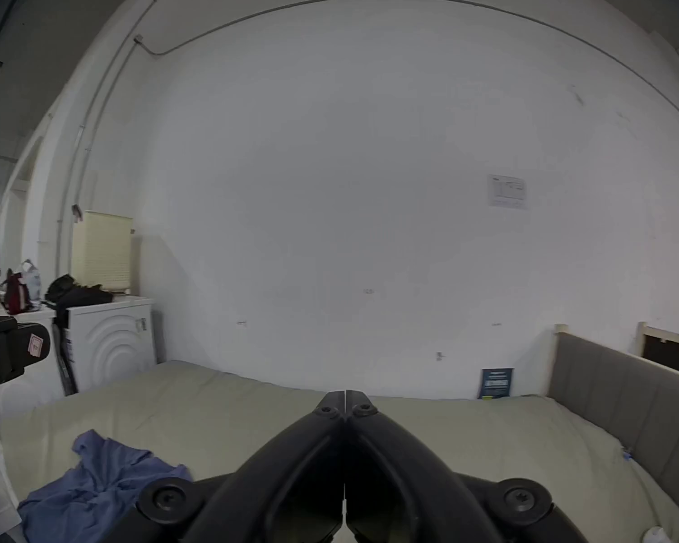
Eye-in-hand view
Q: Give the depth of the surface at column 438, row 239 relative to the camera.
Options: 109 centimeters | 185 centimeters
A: 109 centimeters
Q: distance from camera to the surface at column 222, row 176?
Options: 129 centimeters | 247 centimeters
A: 129 centimeters
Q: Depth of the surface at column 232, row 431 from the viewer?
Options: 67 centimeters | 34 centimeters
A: 67 centimeters
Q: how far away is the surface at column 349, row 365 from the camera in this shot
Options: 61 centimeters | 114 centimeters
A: 114 centimeters
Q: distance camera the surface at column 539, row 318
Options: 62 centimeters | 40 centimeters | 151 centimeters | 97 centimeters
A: 97 centimeters
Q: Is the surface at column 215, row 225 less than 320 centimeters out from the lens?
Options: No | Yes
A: Yes
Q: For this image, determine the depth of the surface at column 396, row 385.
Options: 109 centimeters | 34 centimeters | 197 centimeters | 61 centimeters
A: 109 centimeters
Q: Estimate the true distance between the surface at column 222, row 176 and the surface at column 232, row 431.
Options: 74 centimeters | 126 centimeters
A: 126 centimeters
